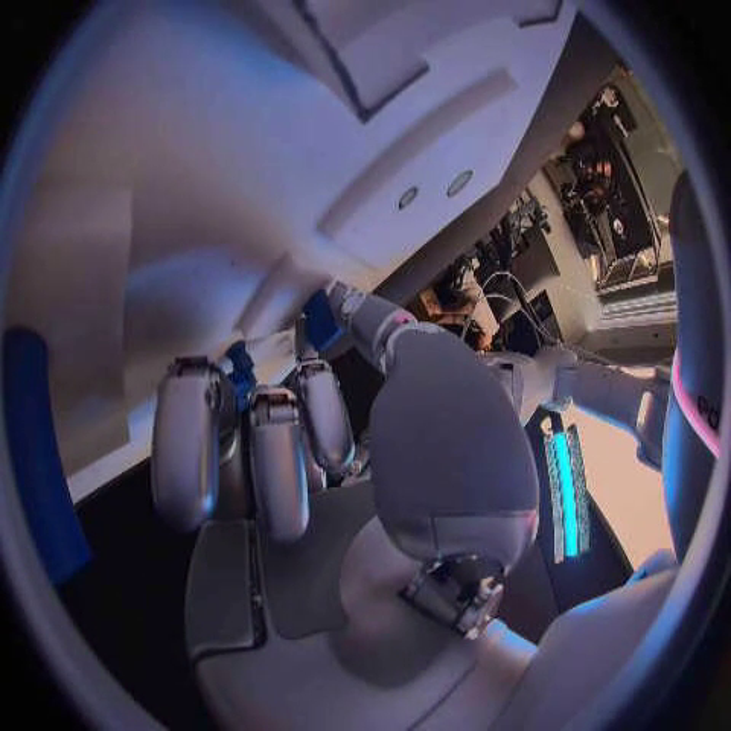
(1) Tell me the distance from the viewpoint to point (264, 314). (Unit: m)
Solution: It's about 0.102 meters away.
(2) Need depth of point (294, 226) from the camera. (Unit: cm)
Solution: It's about 7.5 centimeters away.
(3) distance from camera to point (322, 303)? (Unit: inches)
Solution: The camera is 5.0 inches from point (322, 303).
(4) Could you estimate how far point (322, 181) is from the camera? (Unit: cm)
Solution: About 6.5 centimeters.
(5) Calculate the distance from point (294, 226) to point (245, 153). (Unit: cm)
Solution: I'd say 3.7 centimeters.
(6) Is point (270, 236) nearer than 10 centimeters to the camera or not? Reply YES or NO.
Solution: YES
